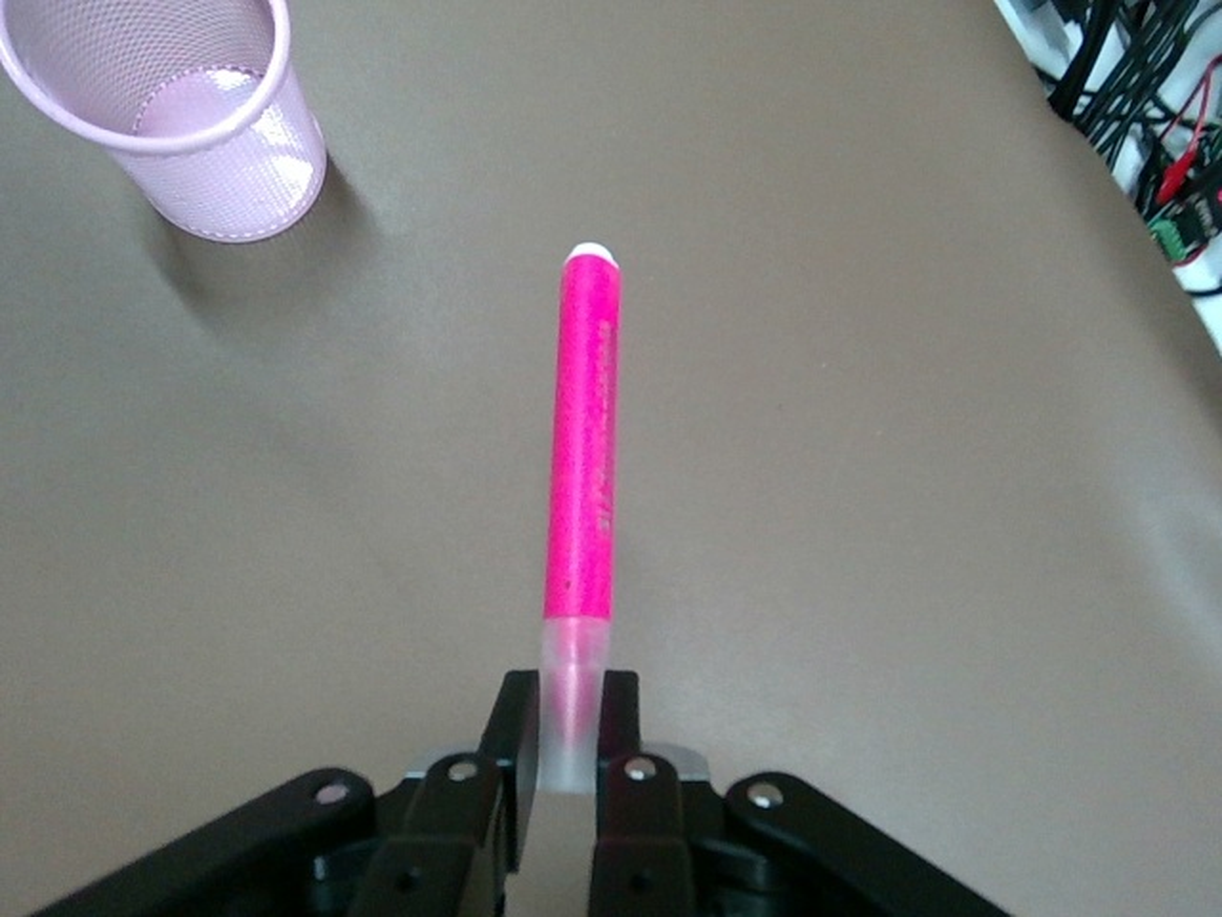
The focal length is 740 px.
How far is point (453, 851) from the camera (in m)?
0.092
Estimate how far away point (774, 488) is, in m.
0.382
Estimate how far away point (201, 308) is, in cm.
33.1
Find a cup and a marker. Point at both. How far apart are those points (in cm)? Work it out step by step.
Cup: at (184, 86), depth ≈ 32.5 cm
Marker: at (579, 577), depth ≈ 15.4 cm
Difference in the image plane ≈ 26.6 cm
Depth difference = 32.5 - 15.4 = 17.1 cm
Straight-line distance = √(difference in the image plane² + depth difference²) = √(26.6² + 17.1²) = 31.6 cm
